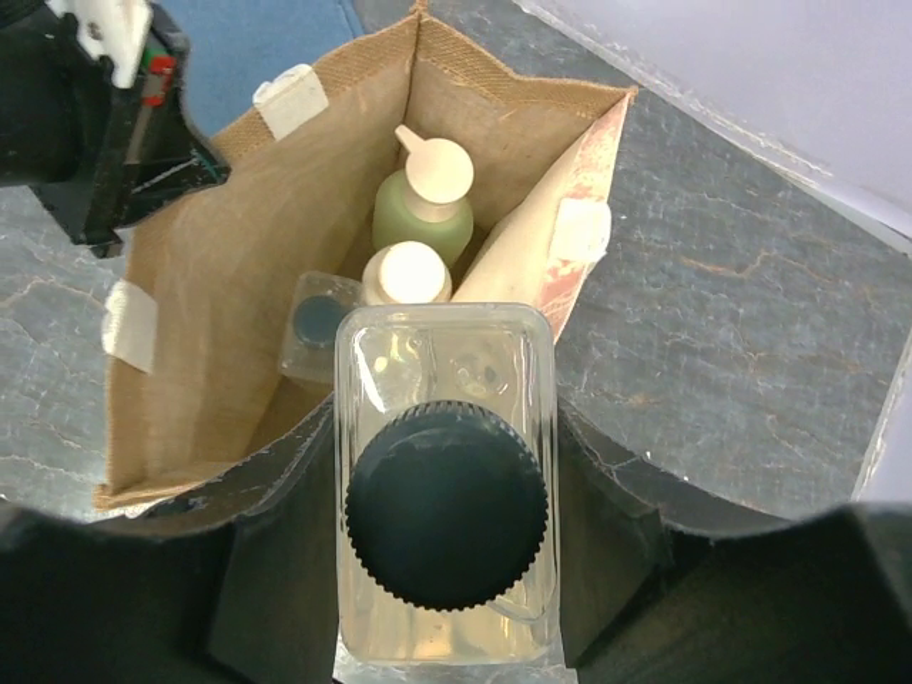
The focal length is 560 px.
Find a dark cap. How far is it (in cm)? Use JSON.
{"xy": [448, 498], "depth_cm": 10.1}
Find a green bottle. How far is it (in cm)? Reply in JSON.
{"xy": [422, 205], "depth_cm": 39.6}
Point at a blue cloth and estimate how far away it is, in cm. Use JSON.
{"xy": [245, 42], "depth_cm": 53.9}
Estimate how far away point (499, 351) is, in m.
0.131
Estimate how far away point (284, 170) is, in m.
0.355
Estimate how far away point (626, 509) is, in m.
0.074
